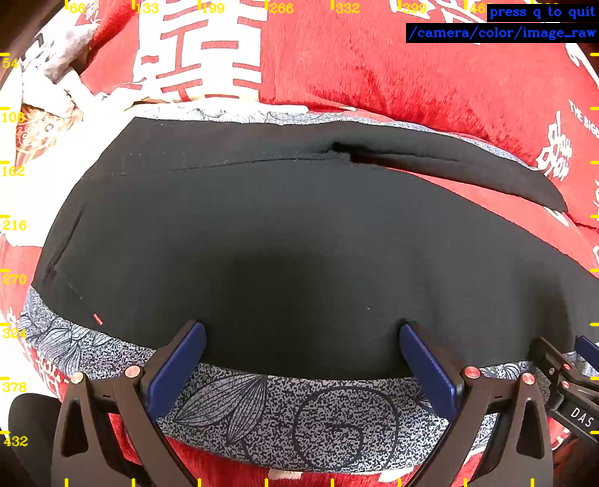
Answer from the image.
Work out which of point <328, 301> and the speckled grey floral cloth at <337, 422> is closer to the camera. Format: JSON {"value": "speckled grey floral cloth at <337, 422>"}
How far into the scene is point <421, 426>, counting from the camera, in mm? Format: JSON {"value_mm": 81}
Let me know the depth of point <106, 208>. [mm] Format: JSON {"value_mm": 146}
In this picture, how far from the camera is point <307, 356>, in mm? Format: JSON {"value_mm": 103}
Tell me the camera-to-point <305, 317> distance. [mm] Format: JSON {"value_mm": 113}
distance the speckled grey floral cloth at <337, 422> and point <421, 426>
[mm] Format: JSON {"value_mm": 45}
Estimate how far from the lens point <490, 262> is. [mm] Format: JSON {"value_mm": 133}
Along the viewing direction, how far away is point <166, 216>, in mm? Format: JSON {"value_mm": 141}
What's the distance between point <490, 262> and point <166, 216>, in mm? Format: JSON {"value_mm": 240}
